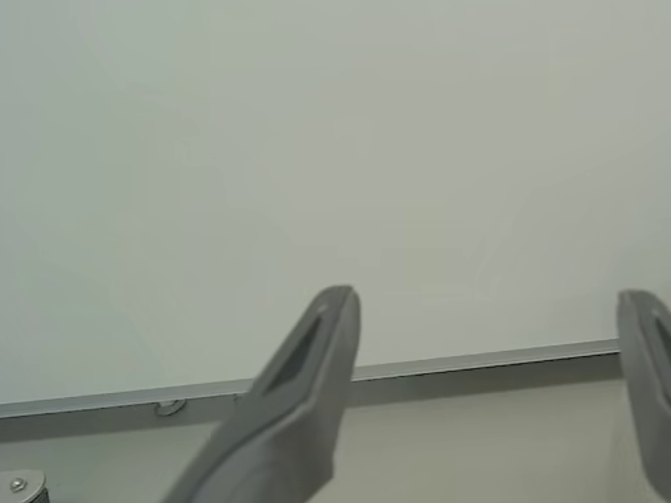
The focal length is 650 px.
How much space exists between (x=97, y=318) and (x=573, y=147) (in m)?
0.52

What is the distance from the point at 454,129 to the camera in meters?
0.58

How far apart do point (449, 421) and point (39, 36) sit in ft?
1.79

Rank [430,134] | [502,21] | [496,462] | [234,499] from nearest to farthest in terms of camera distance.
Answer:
[234,499] < [502,21] < [430,134] < [496,462]

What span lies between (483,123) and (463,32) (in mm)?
82

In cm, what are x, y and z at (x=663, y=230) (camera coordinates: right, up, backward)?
(32.4, 2.0, -59.8)

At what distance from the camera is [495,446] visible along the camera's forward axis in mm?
686

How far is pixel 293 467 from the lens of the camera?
0.276 ft

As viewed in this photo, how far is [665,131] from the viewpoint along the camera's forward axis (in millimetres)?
549

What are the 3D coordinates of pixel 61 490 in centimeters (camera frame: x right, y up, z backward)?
(-30.2, -27.0, -79.3)

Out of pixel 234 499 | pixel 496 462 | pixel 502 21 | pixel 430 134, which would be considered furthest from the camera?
pixel 496 462

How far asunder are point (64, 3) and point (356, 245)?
0.32 metres

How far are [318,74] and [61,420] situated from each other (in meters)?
0.59

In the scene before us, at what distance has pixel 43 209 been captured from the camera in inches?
26.56

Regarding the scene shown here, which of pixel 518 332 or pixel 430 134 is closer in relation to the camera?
pixel 430 134

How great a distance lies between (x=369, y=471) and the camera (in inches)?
27.70

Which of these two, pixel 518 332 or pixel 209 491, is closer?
pixel 209 491

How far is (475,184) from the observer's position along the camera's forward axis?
60.1 cm

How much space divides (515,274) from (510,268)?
0.01 m

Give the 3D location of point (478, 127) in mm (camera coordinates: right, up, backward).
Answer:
(128, 111, -572)

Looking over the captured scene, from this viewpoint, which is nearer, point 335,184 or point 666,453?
point 666,453

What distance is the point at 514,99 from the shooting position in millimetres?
554

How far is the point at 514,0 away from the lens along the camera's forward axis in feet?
1.68
